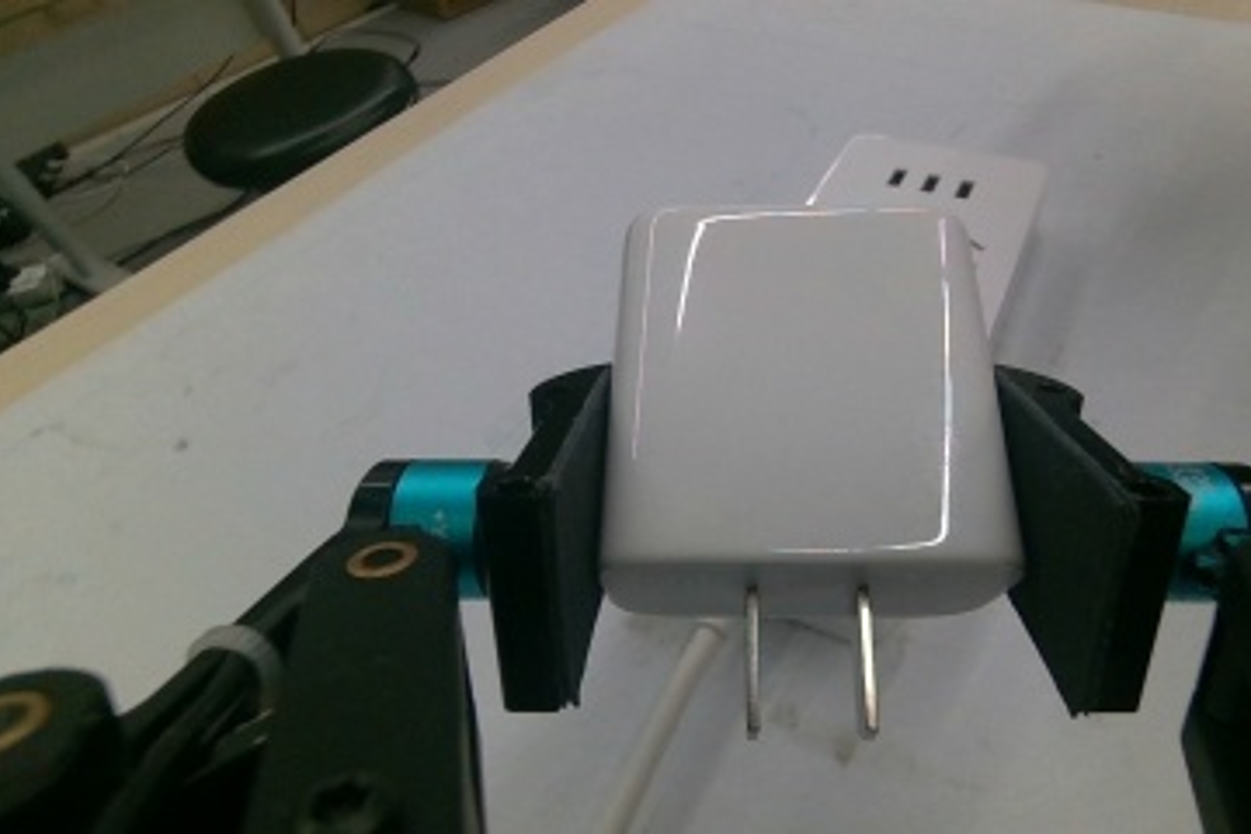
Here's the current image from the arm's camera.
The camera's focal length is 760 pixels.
Q: With only the camera's flash lighting them and equally reflective surfaces, which should I tell someone will look brighter, the power strip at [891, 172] or the white plug block at [807, 484]?
A: the white plug block
Q: If the image is split into two equal columns numbered 0 and 1 from the right, which holds the power strip, column 1 or column 0?
A: column 0
Q: Sorting items by how far they are from the camera, farthest first, does the power strip come after the white plug block at [807, 484]?
A: no
Q: If the power strip were pushed directly toward the centre of the photo, which way would it move in the image, left or right?
A: left
